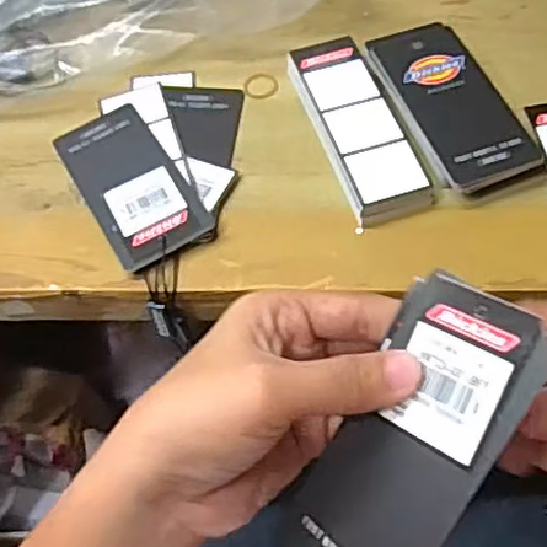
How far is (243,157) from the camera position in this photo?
15.70 inches

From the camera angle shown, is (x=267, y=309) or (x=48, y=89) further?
(x=48, y=89)

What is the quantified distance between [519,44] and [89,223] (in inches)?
10.59

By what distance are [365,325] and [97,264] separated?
171 mm

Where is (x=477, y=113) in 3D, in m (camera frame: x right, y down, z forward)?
(0.108, -0.084, 0.383)

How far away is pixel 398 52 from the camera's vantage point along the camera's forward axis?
0.409m

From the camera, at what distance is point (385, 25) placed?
17.44 inches

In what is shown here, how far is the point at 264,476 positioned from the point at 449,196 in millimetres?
188

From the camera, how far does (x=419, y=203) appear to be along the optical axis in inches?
14.36

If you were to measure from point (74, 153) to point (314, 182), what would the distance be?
132mm

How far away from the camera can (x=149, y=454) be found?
0.220 meters

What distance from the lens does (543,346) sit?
207mm

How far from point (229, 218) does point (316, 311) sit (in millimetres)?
141

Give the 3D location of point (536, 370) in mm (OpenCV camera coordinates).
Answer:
(76, 28, 207)

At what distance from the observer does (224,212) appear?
37.8cm

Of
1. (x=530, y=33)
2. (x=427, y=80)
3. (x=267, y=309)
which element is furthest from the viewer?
(x=530, y=33)

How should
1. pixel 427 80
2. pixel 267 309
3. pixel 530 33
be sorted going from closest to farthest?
pixel 267 309, pixel 427 80, pixel 530 33

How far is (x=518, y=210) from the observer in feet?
1.187

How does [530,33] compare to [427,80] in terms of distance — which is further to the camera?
[530,33]

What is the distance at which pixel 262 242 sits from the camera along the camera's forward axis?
0.369 m

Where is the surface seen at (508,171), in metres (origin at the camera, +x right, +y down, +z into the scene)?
(0.118, -0.051, 0.363)

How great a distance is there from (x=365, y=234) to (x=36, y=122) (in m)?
0.199
